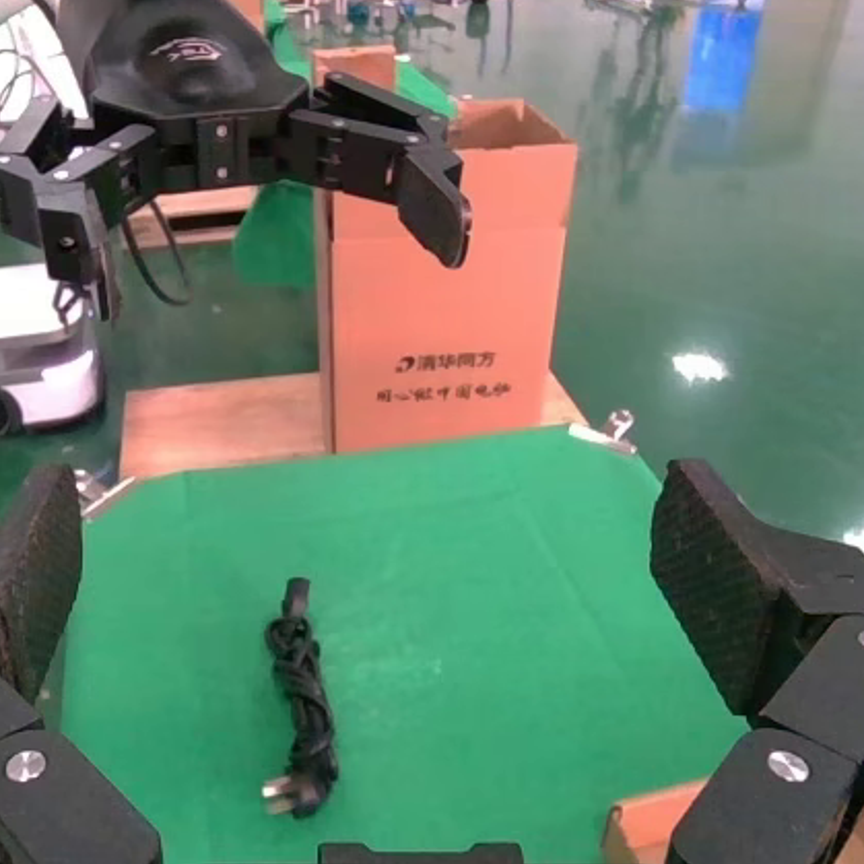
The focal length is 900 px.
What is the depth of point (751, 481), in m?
1.81
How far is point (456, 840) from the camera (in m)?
0.60
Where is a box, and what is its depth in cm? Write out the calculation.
Position in the image: (434, 330)
Edges: (318, 278), (559, 272)
Apparent span = sqrt((559 - 318)**2 + (278 - 272)**2) = 241 px
Physical span ~ 39.6 cm
Depth = focal length * physical span / apparent span = 900 * 39.6 / 241 = 147.9 cm
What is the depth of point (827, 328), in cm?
226.9
